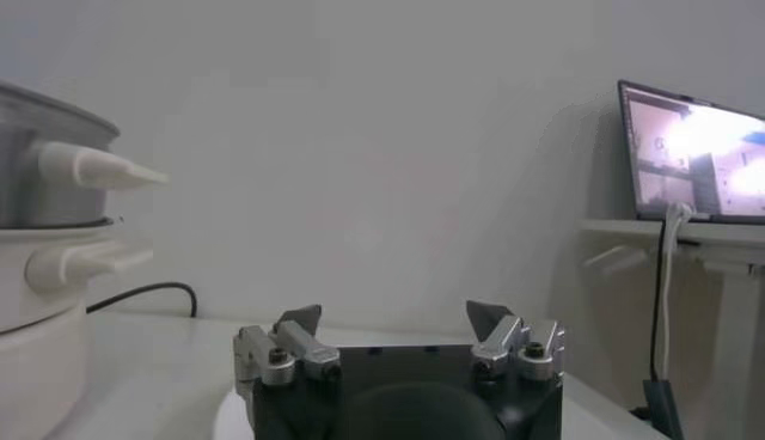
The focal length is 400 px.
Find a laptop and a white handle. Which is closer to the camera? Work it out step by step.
Laptop: pixel (695, 139), depth ~ 73.6 cm
White handle: pixel (75, 165), depth ~ 22.3 cm
Comparison: 22.3 < 73.6
Closer to the camera: white handle
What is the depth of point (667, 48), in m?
0.763
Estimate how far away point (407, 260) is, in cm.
65.7
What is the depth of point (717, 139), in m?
0.757
